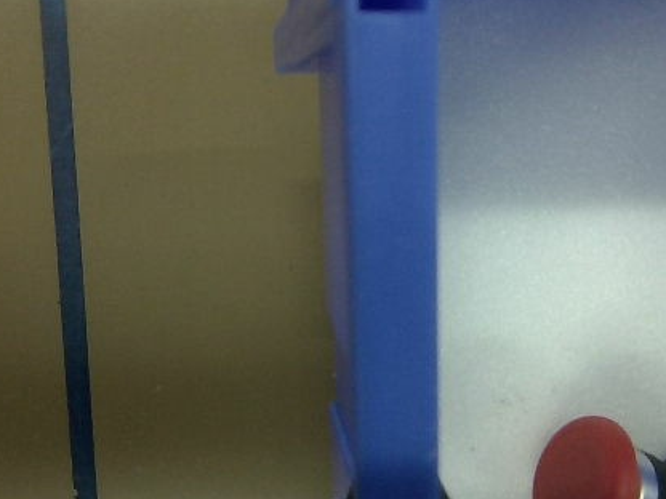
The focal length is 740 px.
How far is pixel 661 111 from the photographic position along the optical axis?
239 mm

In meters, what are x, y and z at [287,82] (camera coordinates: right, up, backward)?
(-0.019, 0.070, -0.311)

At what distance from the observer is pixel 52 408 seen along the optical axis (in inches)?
13.10

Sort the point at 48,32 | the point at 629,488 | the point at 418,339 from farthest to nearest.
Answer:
1. the point at 48,32
2. the point at 629,488
3. the point at 418,339

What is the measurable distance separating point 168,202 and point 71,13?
85mm

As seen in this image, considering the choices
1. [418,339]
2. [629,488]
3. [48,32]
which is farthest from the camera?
[48,32]

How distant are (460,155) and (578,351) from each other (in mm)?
81

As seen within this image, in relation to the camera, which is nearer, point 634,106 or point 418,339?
point 418,339

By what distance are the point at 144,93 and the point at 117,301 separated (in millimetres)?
90

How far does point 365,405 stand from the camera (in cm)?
9.9

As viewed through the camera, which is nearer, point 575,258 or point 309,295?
point 575,258

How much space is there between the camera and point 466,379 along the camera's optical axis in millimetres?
253

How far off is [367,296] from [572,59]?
0.554 ft

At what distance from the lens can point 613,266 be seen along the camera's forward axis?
0.25m

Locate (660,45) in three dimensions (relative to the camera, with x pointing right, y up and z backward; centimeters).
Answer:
(10.4, 6.5, -23.4)

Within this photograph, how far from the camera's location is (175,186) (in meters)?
0.32

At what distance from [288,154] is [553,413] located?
14.9cm

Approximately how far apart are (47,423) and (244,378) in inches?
3.55

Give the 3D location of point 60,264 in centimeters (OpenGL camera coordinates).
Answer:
(-11.8, -0.7, -32.1)

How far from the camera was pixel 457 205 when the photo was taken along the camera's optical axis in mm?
240

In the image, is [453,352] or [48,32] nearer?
[453,352]

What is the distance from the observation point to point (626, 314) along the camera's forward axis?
25.4 cm

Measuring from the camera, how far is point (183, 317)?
32.7 centimetres
